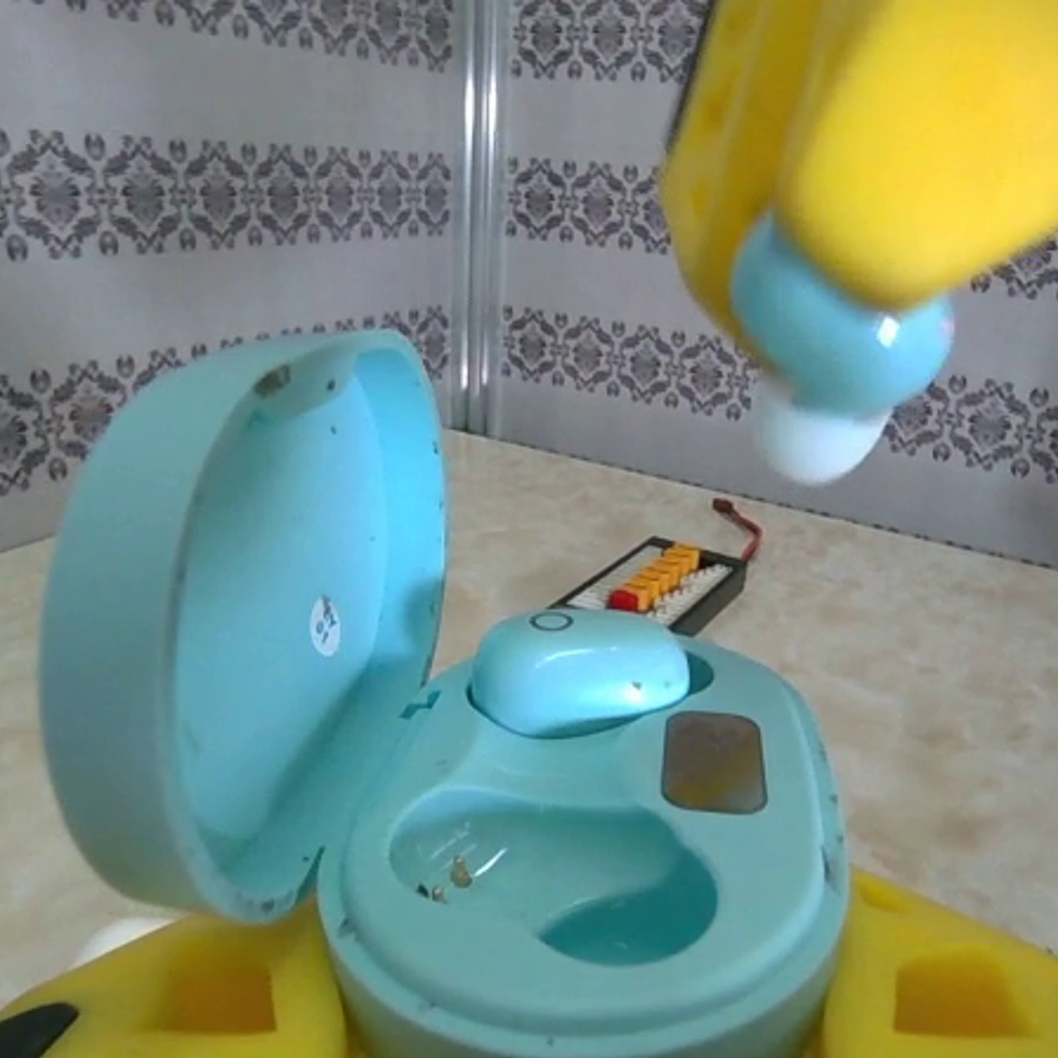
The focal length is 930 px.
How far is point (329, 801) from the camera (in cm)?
7.9
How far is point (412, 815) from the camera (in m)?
0.073
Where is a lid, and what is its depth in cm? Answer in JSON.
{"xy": [249, 577], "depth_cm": 7.3}
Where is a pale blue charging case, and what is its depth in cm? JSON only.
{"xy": [584, 919], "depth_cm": 7.0}
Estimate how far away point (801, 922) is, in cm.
6.1
